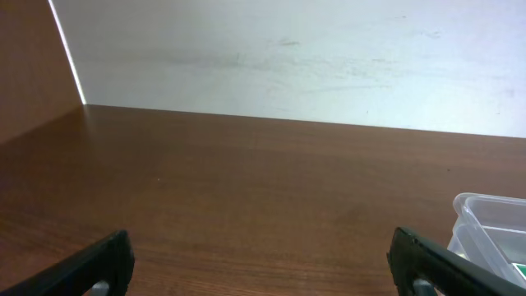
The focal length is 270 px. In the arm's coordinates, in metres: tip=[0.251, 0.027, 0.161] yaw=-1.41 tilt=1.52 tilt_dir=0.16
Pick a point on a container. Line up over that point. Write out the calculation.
Container: pixel (488, 241)
Spot straight below the gripper: below the image
Gap right in the image ≈ 0.168 m
Gap up in the image ≈ 0.070 m
Image right, in the arm's axes = (cos(yaw), sin(yaw)) = (cos(-1.41), sin(-1.41)) = (0.160, -0.987)
Image up, in the arm's axes = (-sin(yaw), cos(yaw)) = (0.987, 0.160)
Move = gap right × image right + gap up × image up = 0.168 × (0.160, -0.987) + 0.070 × (0.987, 0.160) = (0.096, -0.155) m
Goal = tip + move = (0.251, 0.027) + (0.096, -0.155) = (0.347, -0.128) m
Length of the move = √(0.096² + (-0.155)²) = 0.182 m
Lined up to begin with (within 0.02 m)? 0.182 ≥ 0.02, so no
